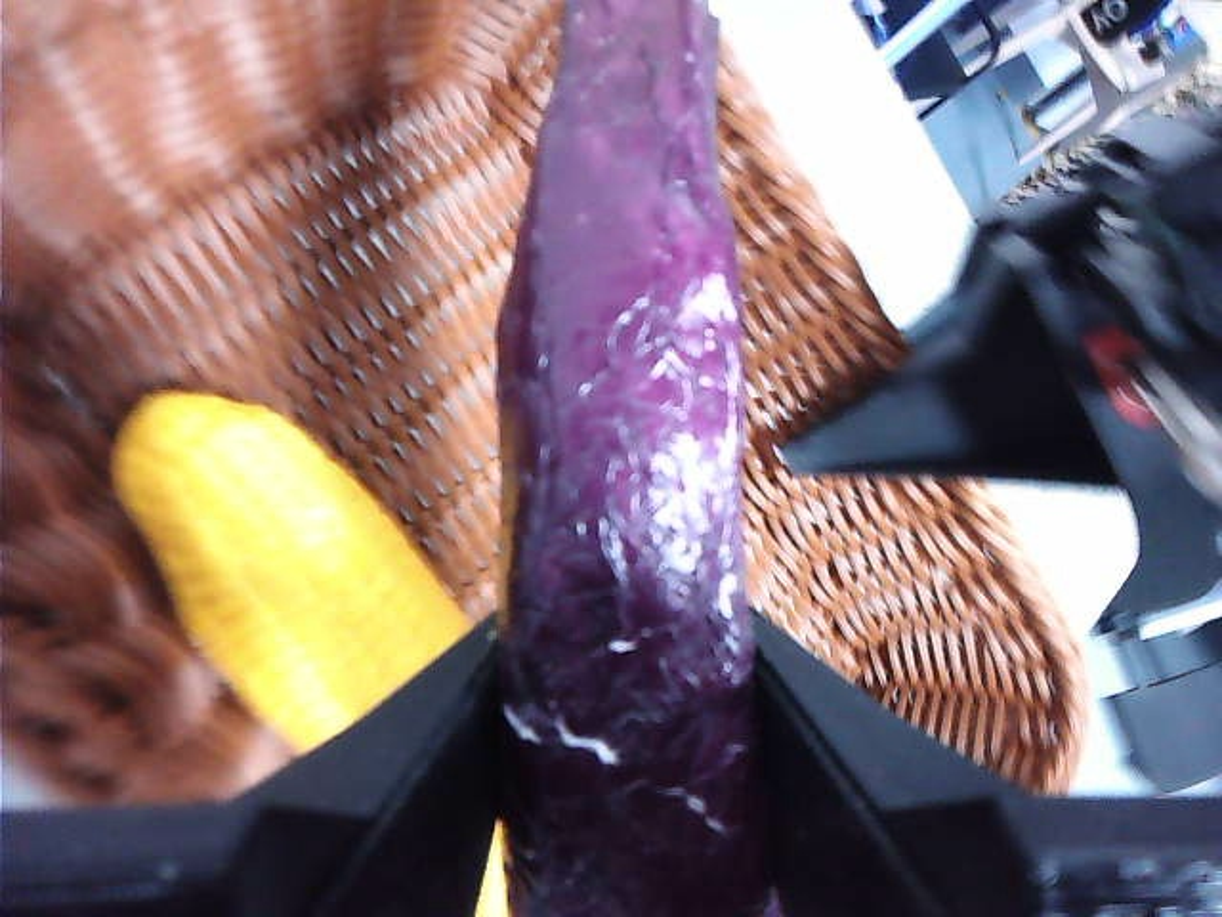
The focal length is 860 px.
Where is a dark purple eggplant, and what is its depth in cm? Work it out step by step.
Position in the image: (629, 440)
Endpoints: (504, 467), (741, 454)
Size in pixels = √((741 - 504)² + (467 - 454)²) = 237 px
Real size ≈ 2.5 cm
Depth = focal length · real size / size in pixels = 860 · 2.5 / 237 = 9.1 cm
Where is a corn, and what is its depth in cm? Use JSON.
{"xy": [270, 554], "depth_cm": 18.9}
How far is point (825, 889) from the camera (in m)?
0.077
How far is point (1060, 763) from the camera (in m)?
0.225
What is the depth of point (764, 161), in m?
0.217
